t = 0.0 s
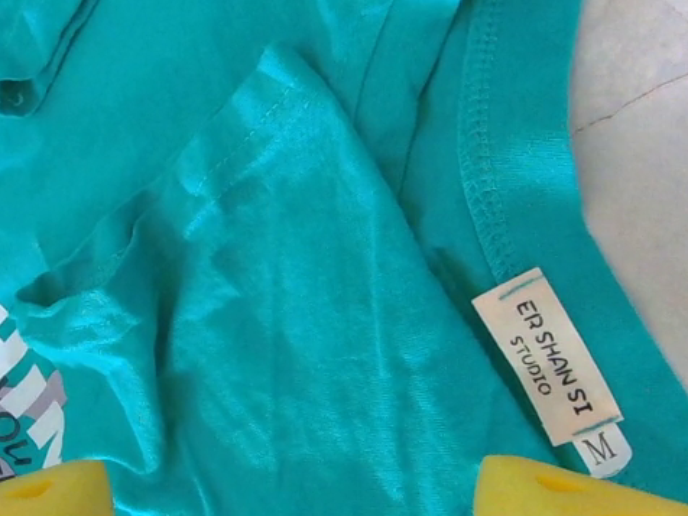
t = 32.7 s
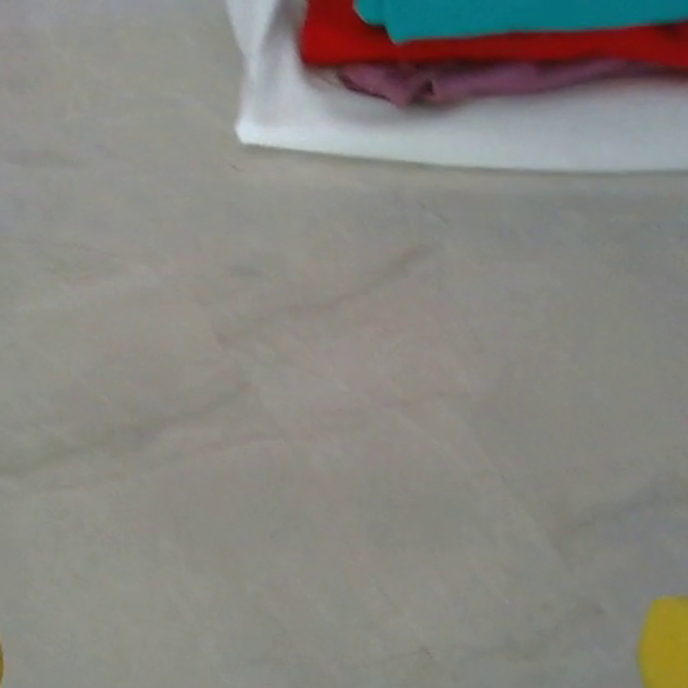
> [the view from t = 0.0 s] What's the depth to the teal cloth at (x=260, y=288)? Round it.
7 in
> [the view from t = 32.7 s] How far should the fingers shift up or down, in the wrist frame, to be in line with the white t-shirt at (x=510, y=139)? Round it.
Up: 2 in
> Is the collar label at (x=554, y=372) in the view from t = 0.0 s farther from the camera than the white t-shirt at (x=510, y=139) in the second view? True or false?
False
